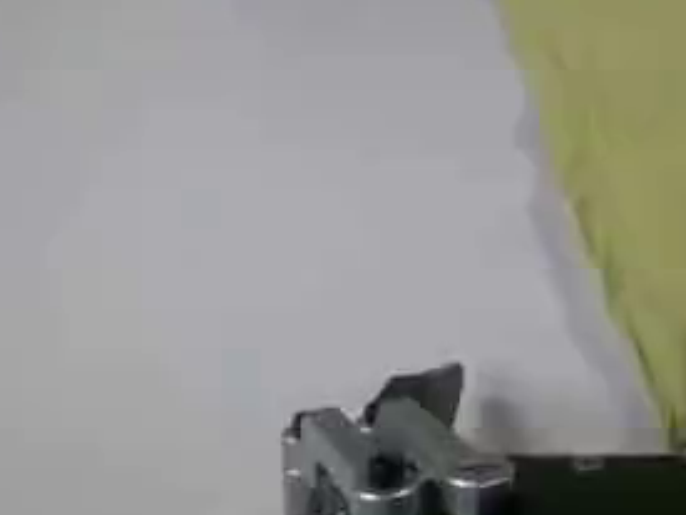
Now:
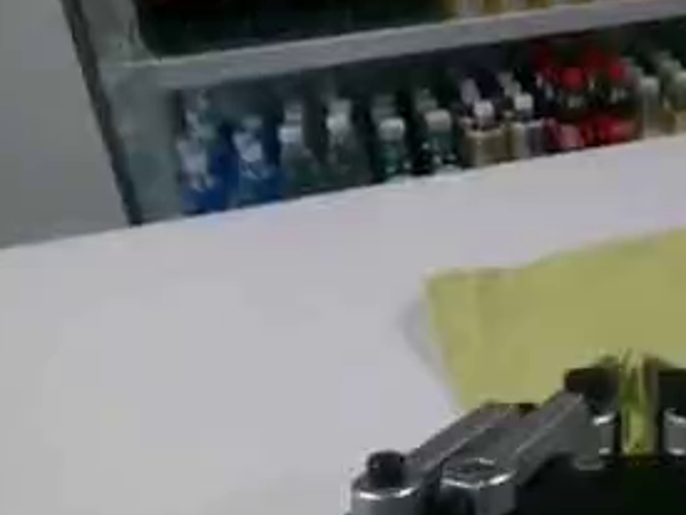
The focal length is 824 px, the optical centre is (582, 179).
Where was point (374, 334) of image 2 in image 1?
[449, 20]
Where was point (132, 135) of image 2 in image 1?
out of view
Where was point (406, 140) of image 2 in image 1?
out of view
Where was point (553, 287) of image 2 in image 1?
out of view
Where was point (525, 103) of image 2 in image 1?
out of view
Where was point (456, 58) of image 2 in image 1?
out of view
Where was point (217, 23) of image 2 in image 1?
out of view
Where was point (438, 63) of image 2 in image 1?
out of view
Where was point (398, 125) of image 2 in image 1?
out of view
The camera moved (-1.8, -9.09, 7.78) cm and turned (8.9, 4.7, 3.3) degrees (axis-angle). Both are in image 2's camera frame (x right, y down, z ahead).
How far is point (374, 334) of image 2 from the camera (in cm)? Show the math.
Same point in image 1: (449, 20)
Lens distortion: small
Without the rotation = (449, 20) rotated by (-8.9, -4.7, -3.3) degrees = (376, 158)
Shift in y = 158 - 334 = -176 px
Pixels from centre = 158 - 179 = -21 px
Depth = (focal length * move down - pixels from centre * move ahead) / shift = (824 * (-9.09) - (-21) * 7.78) / (-176) = (-7490.16 - (-163.38)) / (-176) = -7326.78 / (-176) = 41.6 cm
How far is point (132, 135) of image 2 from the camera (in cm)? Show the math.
Same point in image 1: out of view, so can't triangulate
Depth by eye ≈ 113.4 cm
